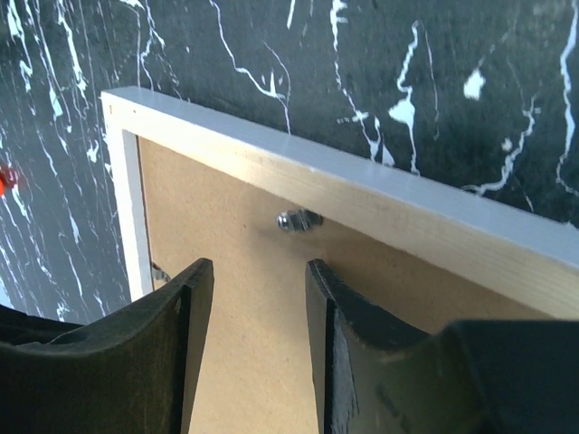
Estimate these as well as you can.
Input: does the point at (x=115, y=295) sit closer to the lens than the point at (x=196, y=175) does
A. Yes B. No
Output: B.
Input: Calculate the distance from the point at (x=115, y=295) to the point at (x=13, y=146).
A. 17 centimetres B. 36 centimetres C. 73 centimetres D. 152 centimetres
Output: A.
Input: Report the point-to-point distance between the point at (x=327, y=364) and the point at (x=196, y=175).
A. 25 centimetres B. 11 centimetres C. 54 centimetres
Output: B.
